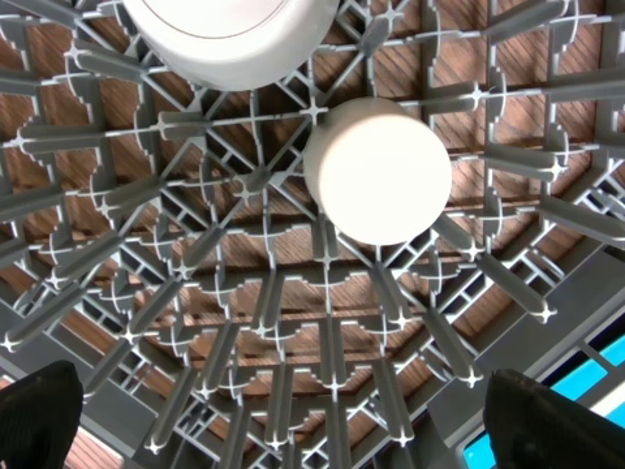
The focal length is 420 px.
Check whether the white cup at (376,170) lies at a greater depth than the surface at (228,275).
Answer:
No.
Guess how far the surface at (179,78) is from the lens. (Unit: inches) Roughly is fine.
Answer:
The surface at (179,78) sits 11 inches from the camera.
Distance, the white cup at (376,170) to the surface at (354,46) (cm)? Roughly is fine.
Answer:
The surface at (354,46) lies at a distance from the white cup at (376,170) of about 12 centimeters.
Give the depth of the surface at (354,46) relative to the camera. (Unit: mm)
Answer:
In this image, the depth of the surface at (354,46) is roughly 259 millimeters.
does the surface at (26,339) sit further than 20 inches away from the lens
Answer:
No.
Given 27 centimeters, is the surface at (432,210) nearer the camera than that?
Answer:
Yes.
